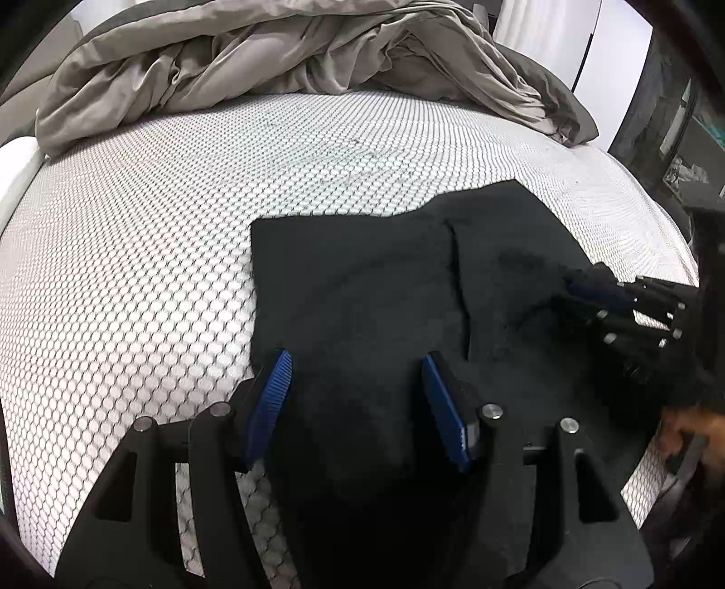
Measure the straight-line distance from the surface at (451,176) to the surface at (448,337). [m]

0.201m

Measure the straight-line distance from the surface at (234,235) to the surface at (169,125). [m]

0.321m

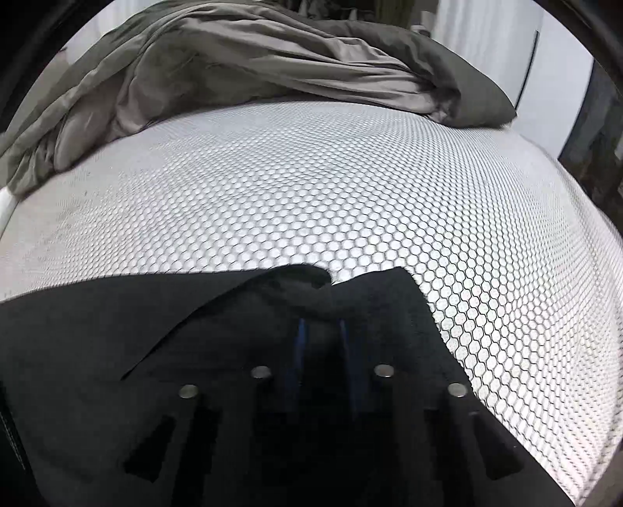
Measure the straight-line distance from the surface at (146,120) to the surface at (477,121). [m]

0.772m

Measure the straight-line distance from the surface at (239,76) to the surface at (347,65). [m]

0.235m

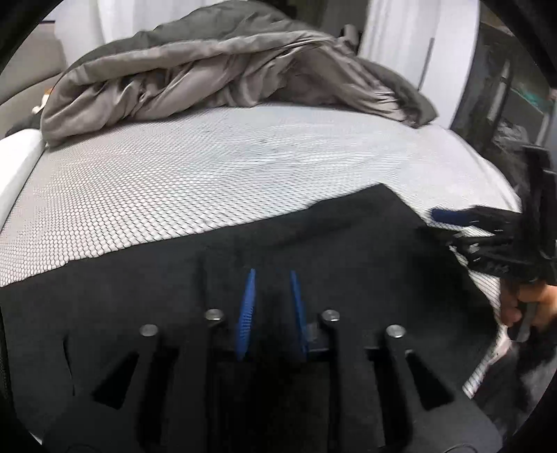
Measure the straight-line distance from the surface at (175,396) to the surface at (306,88). [m]

0.751m

Measure the straight-line distance from the surface at (353,87) to the surface at (216,129). [m]

0.478m

